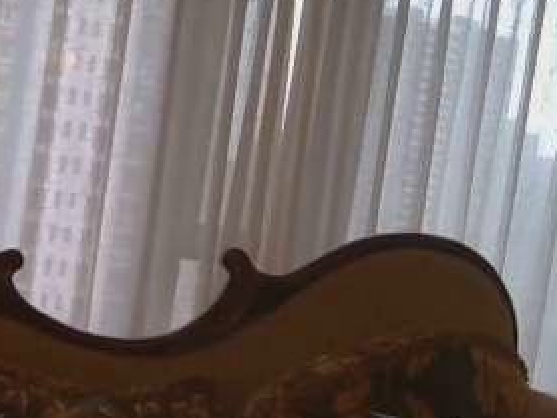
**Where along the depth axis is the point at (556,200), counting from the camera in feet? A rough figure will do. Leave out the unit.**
10

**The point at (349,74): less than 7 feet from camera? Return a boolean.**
false

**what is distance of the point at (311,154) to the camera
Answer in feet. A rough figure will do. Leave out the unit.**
9

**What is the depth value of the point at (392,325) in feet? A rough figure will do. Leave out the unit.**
6

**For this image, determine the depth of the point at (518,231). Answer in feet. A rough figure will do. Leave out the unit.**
10

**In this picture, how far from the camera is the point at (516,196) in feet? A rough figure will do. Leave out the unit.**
10

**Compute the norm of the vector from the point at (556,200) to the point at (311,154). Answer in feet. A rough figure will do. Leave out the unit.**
3

